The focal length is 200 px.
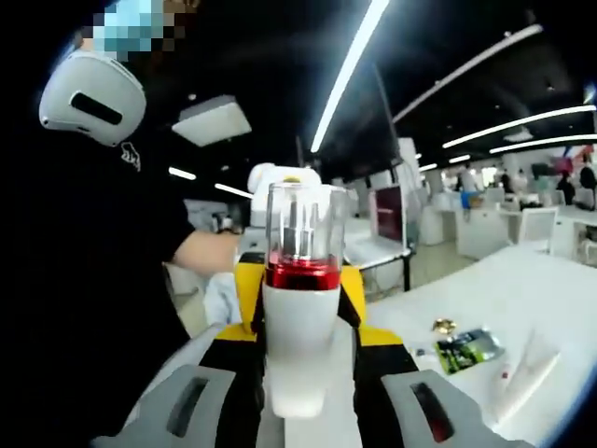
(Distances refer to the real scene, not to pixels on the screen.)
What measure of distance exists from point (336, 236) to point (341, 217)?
0.010 meters

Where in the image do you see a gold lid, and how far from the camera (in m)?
(443, 326), 0.383 m

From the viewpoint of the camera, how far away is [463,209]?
226.1 cm

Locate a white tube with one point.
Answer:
(527, 373)

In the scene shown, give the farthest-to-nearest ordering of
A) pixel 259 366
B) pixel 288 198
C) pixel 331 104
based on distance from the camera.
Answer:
pixel 331 104 > pixel 288 198 > pixel 259 366

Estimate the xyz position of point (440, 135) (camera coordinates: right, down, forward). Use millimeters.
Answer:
(3370, -2547, 3833)

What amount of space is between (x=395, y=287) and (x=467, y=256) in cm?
146.4

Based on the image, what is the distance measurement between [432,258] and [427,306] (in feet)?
9.192

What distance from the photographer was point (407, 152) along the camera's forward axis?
424.2 centimetres

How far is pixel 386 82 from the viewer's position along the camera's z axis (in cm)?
218.6

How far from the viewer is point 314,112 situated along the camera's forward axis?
9.295 ft

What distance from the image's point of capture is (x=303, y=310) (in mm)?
87

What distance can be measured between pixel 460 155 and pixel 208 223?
22.386 ft

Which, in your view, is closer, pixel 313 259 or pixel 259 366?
pixel 259 366

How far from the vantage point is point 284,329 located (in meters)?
0.087

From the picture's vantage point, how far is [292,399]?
0.083 metres

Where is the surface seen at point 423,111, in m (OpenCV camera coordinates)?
(2.311, -2.499, 2.964)

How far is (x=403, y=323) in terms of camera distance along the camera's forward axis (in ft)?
1.507

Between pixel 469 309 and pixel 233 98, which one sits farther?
pixel 233 98

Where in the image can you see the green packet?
[468, 347]
